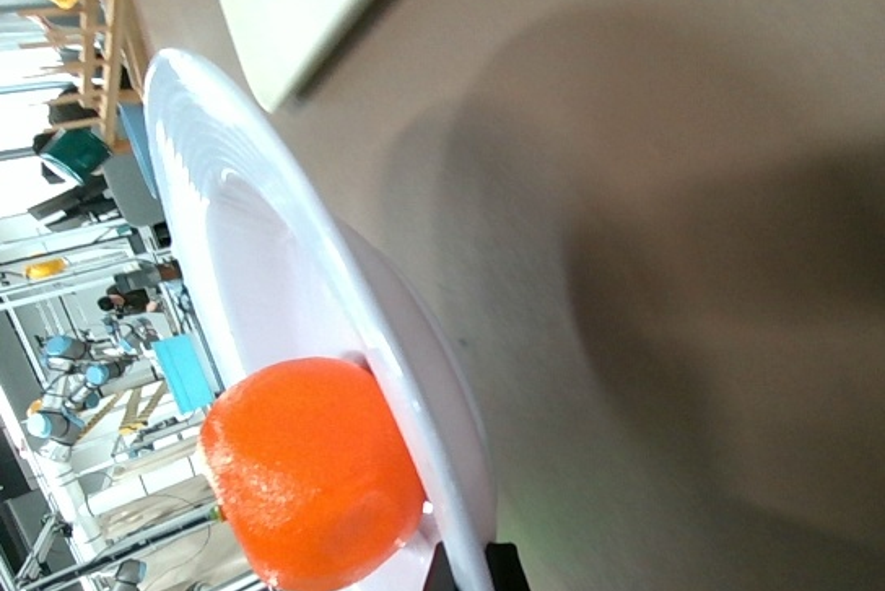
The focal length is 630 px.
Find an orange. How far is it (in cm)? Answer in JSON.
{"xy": [316, 481], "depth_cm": 16.5}
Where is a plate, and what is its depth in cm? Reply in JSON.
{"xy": [287, 284], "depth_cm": 22.9}
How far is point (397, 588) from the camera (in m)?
0.224
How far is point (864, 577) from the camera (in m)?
0.131
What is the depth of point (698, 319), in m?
0.146
